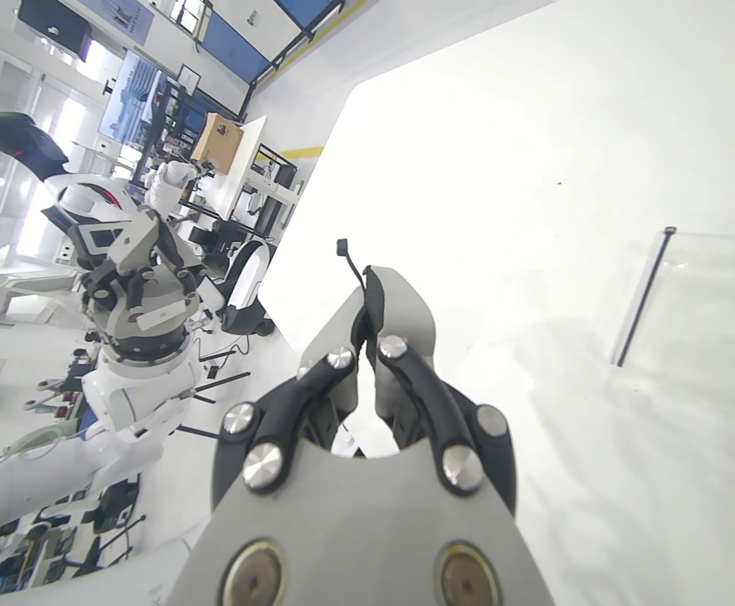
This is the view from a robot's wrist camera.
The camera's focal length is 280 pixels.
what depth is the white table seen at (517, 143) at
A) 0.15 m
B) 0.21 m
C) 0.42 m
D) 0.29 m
D)
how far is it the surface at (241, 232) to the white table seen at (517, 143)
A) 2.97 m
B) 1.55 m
A)
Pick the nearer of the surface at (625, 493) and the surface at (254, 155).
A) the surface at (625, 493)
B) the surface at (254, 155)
A)
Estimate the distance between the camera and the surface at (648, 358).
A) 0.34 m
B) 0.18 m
B)
